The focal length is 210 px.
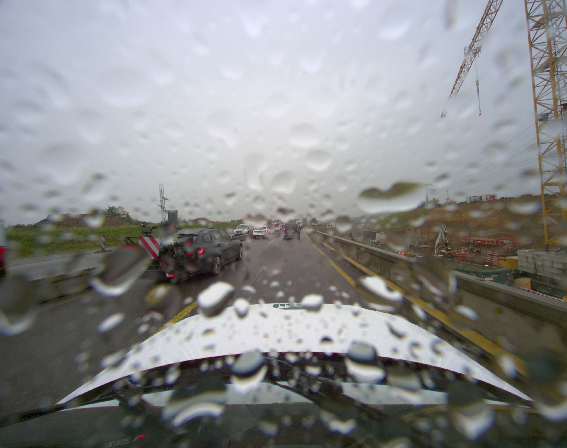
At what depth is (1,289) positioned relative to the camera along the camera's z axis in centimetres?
386

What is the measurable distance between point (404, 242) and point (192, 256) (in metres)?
82.5

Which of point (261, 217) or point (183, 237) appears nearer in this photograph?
point (183, 237)

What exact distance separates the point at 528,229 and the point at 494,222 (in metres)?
7.89

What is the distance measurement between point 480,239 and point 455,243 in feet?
96.4

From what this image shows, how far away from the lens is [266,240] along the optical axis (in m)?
22.2

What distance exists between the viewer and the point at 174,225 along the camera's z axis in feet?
15.6

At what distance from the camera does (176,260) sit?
4193mm

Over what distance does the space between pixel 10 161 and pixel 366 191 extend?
14.2 m

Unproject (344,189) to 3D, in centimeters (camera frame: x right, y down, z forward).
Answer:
(375, -214, 1398)

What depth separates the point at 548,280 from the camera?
1883cm

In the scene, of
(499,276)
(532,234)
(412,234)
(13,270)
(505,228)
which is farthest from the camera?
(412,234)

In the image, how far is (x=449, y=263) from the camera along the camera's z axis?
2214 cm

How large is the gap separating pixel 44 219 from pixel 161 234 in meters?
3.52

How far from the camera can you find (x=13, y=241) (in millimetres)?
4747

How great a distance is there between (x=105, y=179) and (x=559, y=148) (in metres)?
29.3

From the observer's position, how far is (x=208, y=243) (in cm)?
537

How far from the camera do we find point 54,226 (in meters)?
5.62

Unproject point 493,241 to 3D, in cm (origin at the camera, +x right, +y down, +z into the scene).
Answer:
(3565, 327, 3671)

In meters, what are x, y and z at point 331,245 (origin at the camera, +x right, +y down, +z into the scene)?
(2.32, 1.19, 11.24)

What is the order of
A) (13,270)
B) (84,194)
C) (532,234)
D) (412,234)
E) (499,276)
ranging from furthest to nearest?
1. (412,234)
2. (532,234)
3. (499,276)
4. (13,270)
5. (84,194)

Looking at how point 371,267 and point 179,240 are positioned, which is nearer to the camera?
point 179,240

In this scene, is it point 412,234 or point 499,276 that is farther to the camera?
point 412,234
